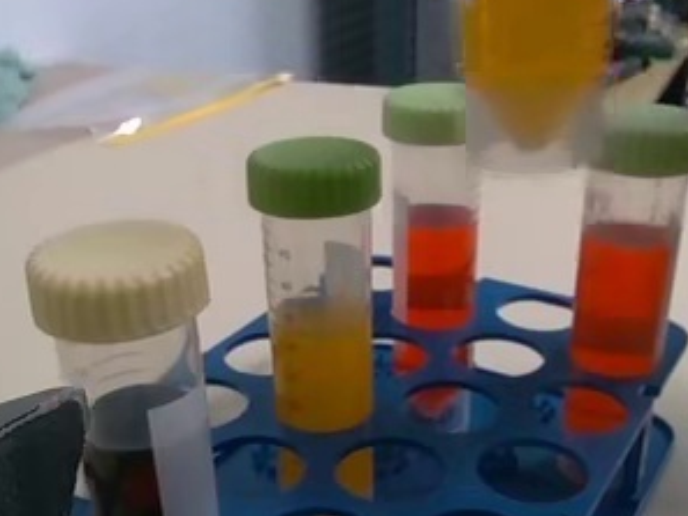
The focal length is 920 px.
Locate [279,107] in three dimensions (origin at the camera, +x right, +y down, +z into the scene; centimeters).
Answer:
(-5.4, -12.4, 77.4)

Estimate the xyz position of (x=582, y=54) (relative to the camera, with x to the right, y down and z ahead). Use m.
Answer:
(0.044, -0.038, 0.174)

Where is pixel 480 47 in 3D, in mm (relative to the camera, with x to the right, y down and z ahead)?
(26, -40, 177)

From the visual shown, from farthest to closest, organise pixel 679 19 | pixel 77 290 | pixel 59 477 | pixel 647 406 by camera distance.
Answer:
pixel 647 406, pixel 679 19, pixel 77 290, pixel 59 477

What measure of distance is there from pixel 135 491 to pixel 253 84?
682mm

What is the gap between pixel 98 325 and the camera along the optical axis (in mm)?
159

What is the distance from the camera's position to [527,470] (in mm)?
233

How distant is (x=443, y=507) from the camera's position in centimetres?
21.1

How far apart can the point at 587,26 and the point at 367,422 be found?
12.2 centimetres

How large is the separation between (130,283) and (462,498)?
10.0 cm

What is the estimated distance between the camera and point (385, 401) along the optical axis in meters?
0.256

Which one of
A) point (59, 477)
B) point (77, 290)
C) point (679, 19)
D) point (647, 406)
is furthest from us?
point (647, 406)

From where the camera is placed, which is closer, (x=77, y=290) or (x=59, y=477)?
(x=59, y=477)

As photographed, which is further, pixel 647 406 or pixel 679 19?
pixel 647 406

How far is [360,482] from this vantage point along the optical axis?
0.747ft

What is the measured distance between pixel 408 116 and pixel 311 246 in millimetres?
69

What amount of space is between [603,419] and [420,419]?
51 millimetres

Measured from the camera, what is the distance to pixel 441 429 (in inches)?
10.08

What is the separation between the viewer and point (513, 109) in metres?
0.179

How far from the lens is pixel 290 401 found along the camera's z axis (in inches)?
9.61

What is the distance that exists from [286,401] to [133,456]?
76 millimetres

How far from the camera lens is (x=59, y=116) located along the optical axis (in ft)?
2.403
